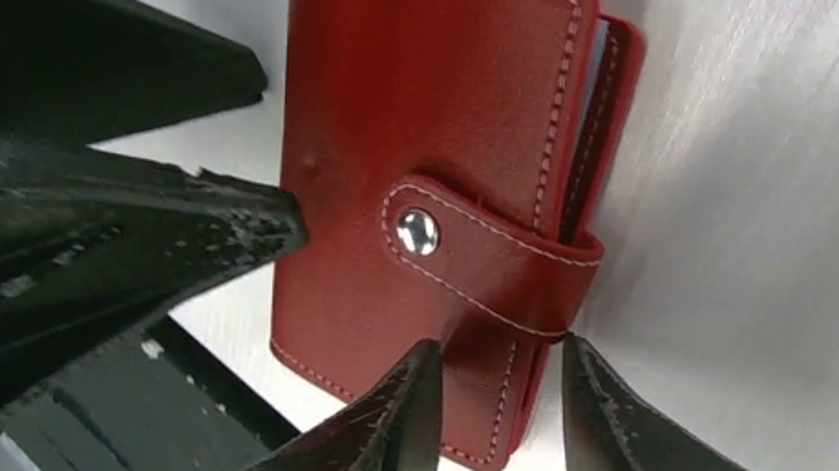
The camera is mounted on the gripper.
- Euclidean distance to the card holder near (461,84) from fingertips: 2 inches
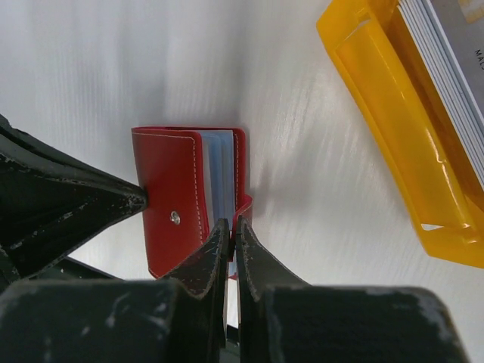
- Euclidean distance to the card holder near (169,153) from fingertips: 2 inches
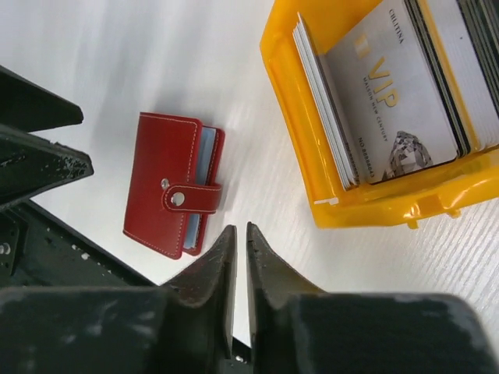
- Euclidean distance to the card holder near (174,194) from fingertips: 3 inches
